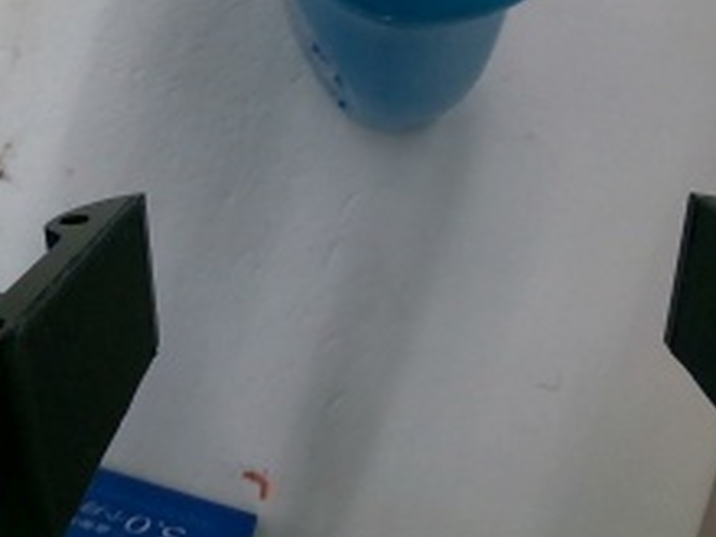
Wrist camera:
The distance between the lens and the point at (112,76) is 9 inches.
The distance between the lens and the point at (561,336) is 9 inches.
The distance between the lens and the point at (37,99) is 9 inches.
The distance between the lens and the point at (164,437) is 9 inches.
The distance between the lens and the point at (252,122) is 9 inches.
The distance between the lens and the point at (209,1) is 9 inches.
